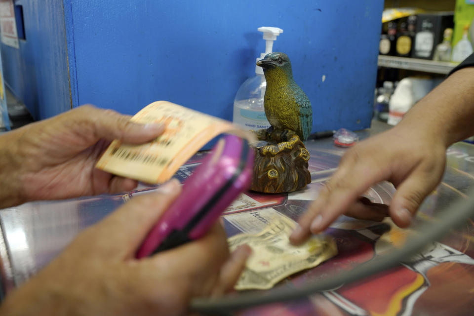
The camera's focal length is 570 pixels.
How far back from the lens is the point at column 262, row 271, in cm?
57.4 cm

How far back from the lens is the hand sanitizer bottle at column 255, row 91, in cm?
92.7 cm

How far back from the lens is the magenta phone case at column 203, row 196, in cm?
46.9 cm

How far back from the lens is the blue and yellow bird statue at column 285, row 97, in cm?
76.4 cm

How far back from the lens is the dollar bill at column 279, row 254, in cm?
60.3 cm

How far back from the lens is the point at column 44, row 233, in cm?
65.2 cm

